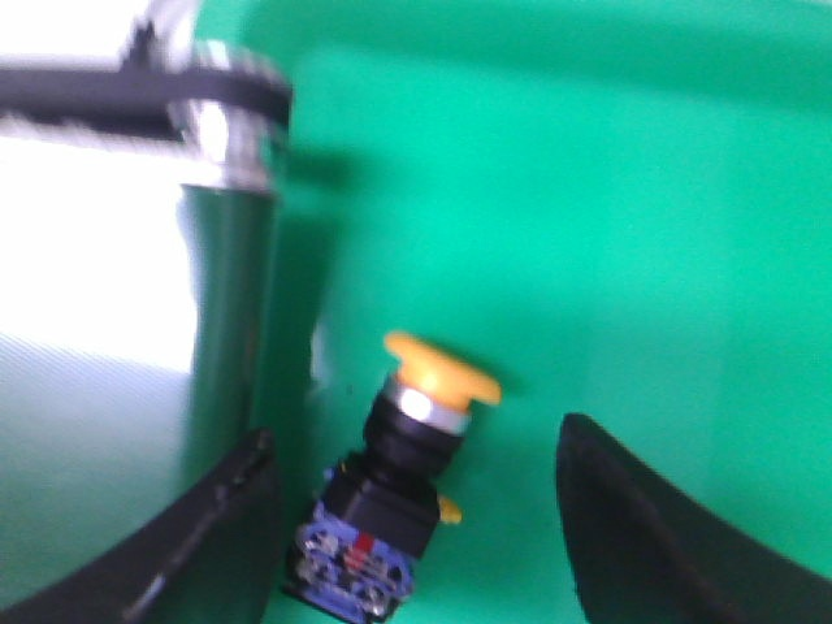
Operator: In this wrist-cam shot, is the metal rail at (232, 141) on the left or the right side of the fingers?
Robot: left
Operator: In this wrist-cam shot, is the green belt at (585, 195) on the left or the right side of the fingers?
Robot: right
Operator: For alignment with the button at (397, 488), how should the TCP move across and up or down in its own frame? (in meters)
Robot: left: 0.008, down: 0.044
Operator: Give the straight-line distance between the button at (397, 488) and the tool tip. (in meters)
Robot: 0.069
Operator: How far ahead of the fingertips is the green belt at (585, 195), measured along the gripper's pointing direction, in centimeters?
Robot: 12.1
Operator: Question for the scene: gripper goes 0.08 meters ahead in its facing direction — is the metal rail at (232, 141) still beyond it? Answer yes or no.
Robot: no
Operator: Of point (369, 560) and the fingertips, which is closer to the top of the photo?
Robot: the fingertips
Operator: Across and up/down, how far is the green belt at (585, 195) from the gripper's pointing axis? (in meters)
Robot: right: 0.056, up: 0.026
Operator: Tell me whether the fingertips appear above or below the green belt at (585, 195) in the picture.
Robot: below
